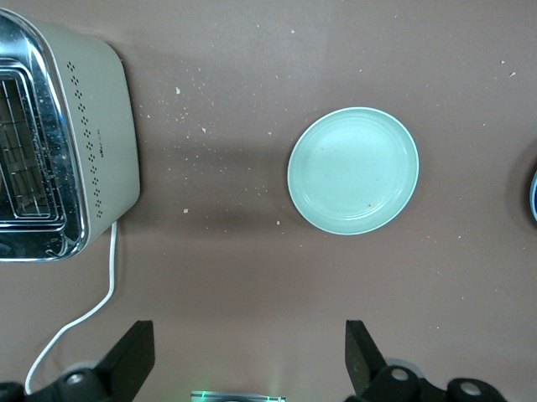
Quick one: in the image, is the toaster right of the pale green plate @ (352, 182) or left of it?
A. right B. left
B.
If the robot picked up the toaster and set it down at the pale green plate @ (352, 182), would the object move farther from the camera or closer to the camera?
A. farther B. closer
A.
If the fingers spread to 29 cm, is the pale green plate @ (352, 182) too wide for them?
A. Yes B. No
B.
